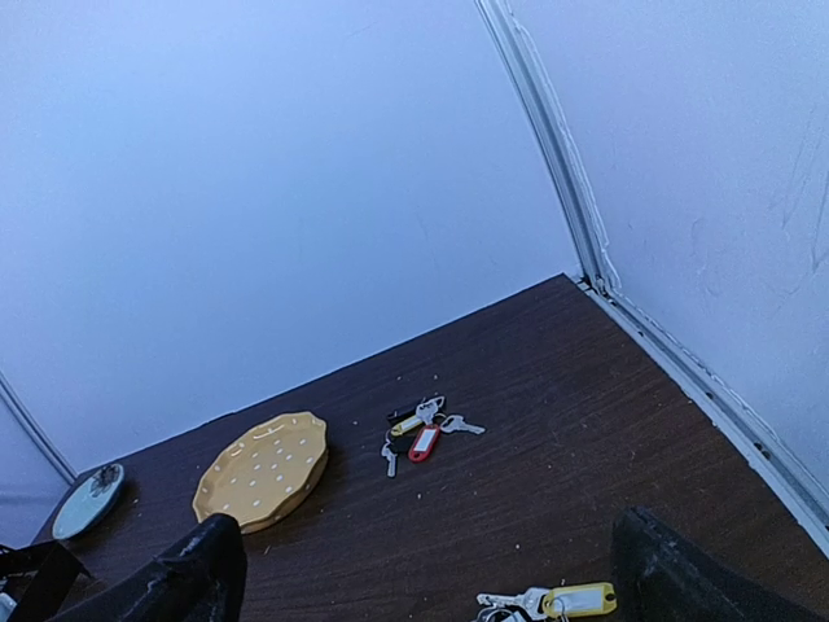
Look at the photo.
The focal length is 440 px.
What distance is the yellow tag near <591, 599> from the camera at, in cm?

Approximately 21.4 cm.

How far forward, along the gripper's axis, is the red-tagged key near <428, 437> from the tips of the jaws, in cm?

Estimated 27.8 cm.

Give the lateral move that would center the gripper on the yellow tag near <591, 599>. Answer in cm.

Something like 10.2 cm to the right.

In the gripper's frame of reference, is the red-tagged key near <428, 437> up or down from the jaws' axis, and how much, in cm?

Go 20.1 cm down.

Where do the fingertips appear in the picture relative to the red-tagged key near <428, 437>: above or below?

The fingertips appear below the red-tagged key near <428, 437> in the picture.

